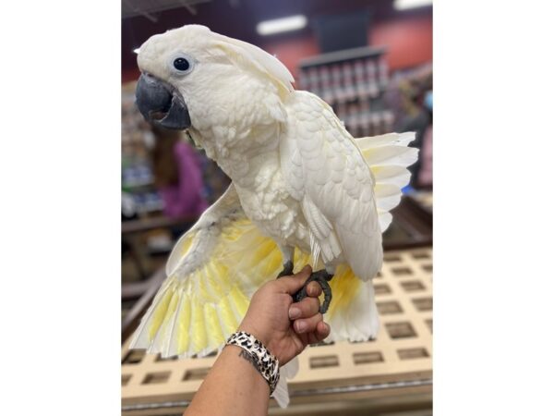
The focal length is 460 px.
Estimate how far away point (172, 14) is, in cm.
49.0
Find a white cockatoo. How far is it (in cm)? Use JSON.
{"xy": [264, 194], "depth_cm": 47.5}
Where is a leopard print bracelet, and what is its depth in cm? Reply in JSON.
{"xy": [258, 357], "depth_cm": 49.1}
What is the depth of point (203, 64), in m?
0.42
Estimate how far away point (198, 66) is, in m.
0.42
